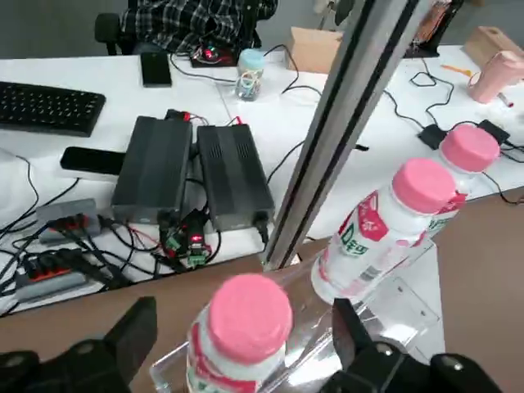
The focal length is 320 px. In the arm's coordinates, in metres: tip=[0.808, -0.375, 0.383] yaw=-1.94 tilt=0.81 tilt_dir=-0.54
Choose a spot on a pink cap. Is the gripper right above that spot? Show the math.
Pink cap: pixel (250, 321)
Where the gripper would land: (246, 303)
Offset right in the picture ≈ 0.001 m
Offset up in the picture ≈ -0.010 m
Picture right, in the arm's axes = (cos(yaw), sin(yaw)) = (cos(-1.94), sin(-1.94)) = (-0.361, -0.933)
Picture up, in the arm's axes = (-sin(yaw), cos(yaw)) = (0.933, -0.361)
Move = offset right × picture right + offset up × picture up = 0.001 × (-0.361, -0.933) + (-0.010) × (0.933, -0.361) = (-0.010, 0.003) m
Goal = tip + move = (0.808, -0.375) + (-0.010, 0.003) = (0.798, -0.372) m
Length of the move = √((-0.010)² + 0.003²) = 0.010 m
Lined up (within 0.02 m)? 0.010 < 0.02, so yes
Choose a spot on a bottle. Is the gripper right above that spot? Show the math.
Bottle: pixel (237, 337)
Where the gripper would land: (246, 303)
Offset right in the picture ≈ -0.004 m
Offset up in the picture ≈ -0.018 m
Picture right, in the arm's axes = (cos(yaw), sin(yaw)) = (cos(-1.94), sin(-1.94)) = (-0.361, -0.933)
Picture up, in the arm's axes = (-sin(yaw), cos(yaw)) = (0.933, -0.361)
Move = offset right × picture right + offset up × picture up = -0.004 × (-0.361, -0.933) + (-0.018) × (0.933, -0.361) = (-0.015, 0.010) m
Goal = tip + move = (0.808, -0.375) + (-0.015, 0.010) = (0.793, -0.365) m
Length of the move = √((-0.015)² + 0.010²) = 0.018 m
Lined up (within 0.02 m)? 0.018 < 0.02, so yes
